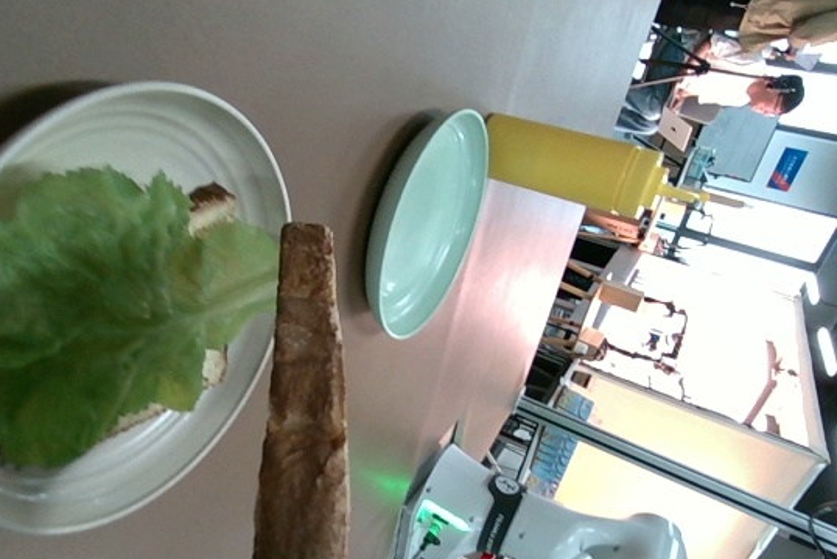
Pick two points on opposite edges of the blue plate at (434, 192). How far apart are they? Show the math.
Real size ≈ 18.7 cm
Edges: (388, 332), (462, 110)
Size in pixels = √((462 - 388)² + (332 - 110)²) = 234 px
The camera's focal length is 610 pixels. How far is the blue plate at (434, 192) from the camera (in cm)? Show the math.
Distance from the camera = focal length · real size / size in pixels = 610 · 18.7 / 234 = 48.7 cm
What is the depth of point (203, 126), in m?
0.258
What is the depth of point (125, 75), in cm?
23.5
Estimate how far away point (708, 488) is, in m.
1.388
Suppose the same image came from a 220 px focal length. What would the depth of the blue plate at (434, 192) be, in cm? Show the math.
Distance from the camera = focal length · real size / size in pixels = 220 · 18.7 / 234 = 17.6 cm
